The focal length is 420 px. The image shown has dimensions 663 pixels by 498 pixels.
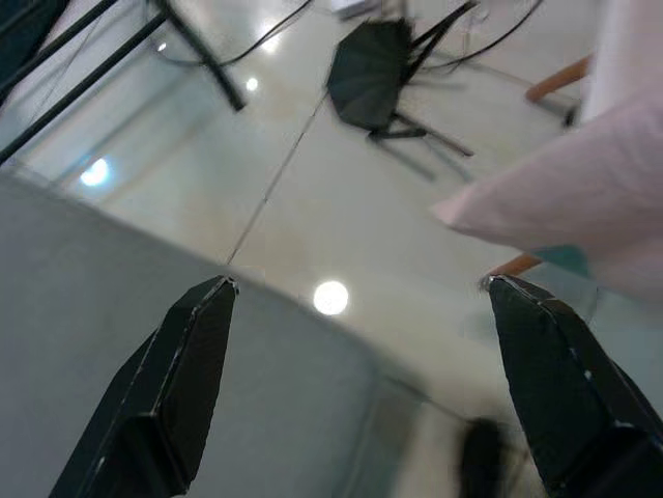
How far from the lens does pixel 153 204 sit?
2.937 feet

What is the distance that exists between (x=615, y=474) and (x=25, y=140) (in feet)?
3.804

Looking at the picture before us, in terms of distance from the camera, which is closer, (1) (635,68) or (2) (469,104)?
(1) (635,68)

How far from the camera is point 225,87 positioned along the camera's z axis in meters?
0.885

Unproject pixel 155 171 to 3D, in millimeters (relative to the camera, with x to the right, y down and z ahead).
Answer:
(-387, -168, 909)

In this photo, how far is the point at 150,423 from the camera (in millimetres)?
67

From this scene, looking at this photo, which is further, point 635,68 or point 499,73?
point 499,73

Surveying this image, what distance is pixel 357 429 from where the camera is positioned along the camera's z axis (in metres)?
0.349

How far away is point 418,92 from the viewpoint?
34.07 inches

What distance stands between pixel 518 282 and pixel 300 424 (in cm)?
28.9

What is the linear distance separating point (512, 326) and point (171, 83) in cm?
102.9

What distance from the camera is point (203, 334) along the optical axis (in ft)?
0.289

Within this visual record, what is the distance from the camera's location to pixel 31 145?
0.966 m

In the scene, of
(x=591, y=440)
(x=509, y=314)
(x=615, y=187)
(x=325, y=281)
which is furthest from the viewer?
(x=325, y=281)

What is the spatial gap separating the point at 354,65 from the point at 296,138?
0.188 meters

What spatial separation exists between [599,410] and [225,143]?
3.001 feet

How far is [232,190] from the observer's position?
87.9 centimetres

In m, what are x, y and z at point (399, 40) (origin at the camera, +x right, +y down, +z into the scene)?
(0.131, -0.427, 0.862)

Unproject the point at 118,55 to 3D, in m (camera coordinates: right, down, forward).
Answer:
(-0.456, -0.408, 0.882)

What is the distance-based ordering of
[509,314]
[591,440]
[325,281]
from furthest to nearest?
[325,281]
[509,314]
[591,440]

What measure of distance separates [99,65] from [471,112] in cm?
79.1

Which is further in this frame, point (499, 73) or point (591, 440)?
point (499, 73)

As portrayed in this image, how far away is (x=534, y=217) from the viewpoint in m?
0.348
